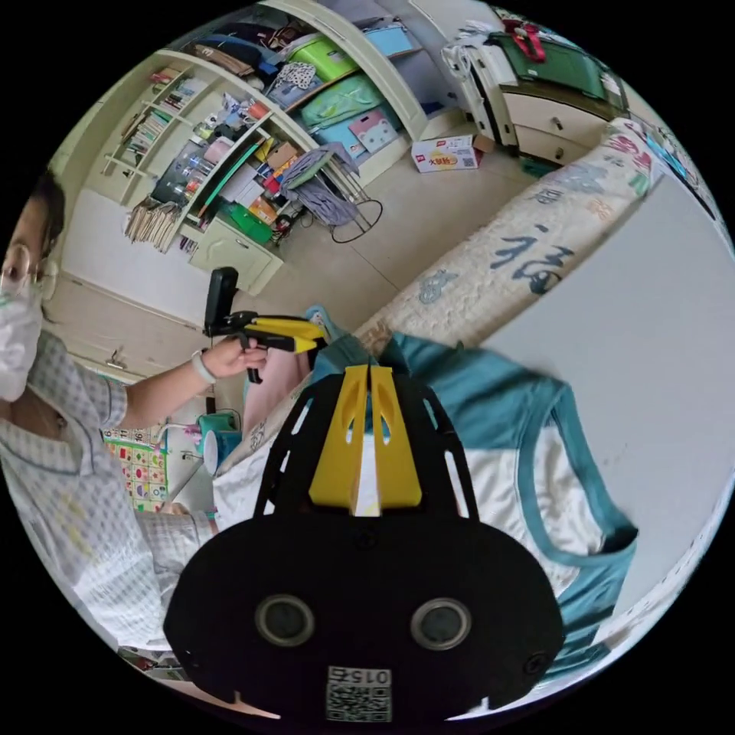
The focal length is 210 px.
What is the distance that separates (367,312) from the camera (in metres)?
1.021

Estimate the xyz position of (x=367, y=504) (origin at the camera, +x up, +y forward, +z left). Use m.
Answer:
(-0.164, 0.243, 0.004)

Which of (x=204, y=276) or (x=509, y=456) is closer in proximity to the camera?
(x=509, y=456)

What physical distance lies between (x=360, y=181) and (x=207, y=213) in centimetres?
122.2

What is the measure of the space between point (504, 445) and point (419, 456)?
16.1 centimetres

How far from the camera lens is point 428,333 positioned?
0.899ft

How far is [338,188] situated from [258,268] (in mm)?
915

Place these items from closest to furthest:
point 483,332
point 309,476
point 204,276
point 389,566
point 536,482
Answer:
point 389,566 < point 309,476 < point 536,482 < point 483,332 < point 204,276

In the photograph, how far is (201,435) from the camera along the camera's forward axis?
1.202 metres

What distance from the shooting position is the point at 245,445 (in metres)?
0.440

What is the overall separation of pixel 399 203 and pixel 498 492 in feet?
4.929

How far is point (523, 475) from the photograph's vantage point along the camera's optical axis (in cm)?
16.0

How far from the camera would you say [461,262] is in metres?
0.280

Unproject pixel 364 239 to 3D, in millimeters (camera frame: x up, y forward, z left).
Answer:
(815, 1163, 38)

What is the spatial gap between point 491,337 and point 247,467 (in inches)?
19.72

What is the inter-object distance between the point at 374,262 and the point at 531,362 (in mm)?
1073

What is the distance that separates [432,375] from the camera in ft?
0.784

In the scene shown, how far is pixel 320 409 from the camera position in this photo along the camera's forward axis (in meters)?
0.088

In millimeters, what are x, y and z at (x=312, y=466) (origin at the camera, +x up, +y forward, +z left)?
(-31, 67, 19)

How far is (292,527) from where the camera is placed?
0.046m

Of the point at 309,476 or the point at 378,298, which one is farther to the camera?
the point at 378,298

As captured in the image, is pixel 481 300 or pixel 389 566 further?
pixel 481 300

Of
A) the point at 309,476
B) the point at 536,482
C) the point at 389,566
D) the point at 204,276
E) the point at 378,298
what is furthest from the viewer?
the point at 204,276
